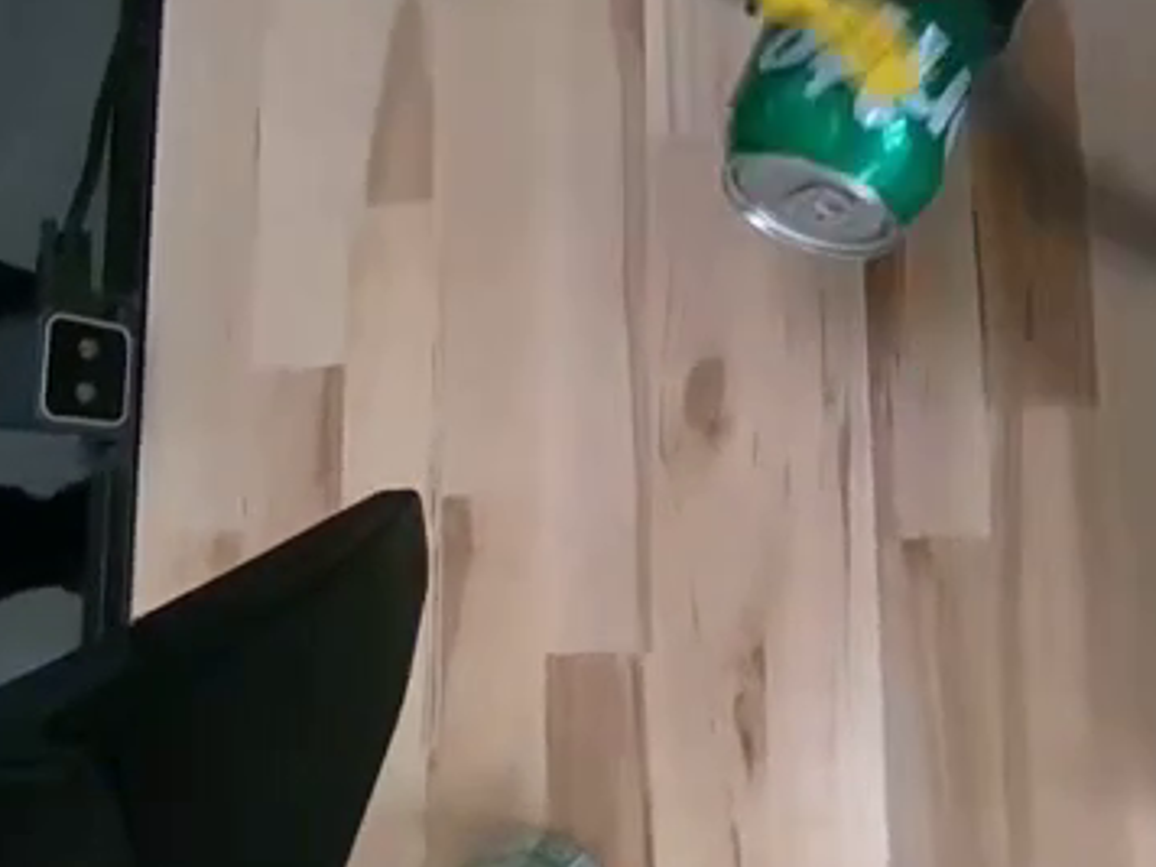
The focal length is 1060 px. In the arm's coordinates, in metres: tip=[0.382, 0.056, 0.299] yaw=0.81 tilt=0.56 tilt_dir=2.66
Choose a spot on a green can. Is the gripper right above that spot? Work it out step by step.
Green can: at (836, 157)
Spot straight below the gripper: (889, 541)
Offset right in the image ≈ -0.009 m
Offset up in the image ≈ 0.098 m
Image right, in the arm's axes = (cos(yaw), sin(yaw)) = (cos(0.81), sin(0.81)) = (0.689, 0.724)
Image up, in the arm's axes = (-sin(yaw), cos(yaw)) = (-0.724, 0.689)
Move = offset right × image right + offset up × image up = -0.009 × (0.689, 0.724) + 0.098 × (-0.724, 0.689) = (-0.077, 0.061) m
New position = tip + move = (0.382, 0.056) + (-0.077, 0.061) = (0.305, 0.117) m
Distance to move = √((-0.077)² + 0.061²) = 0.098 m
Lined up (within 0.02 m)? 0.098 ≥ 0.02, so no
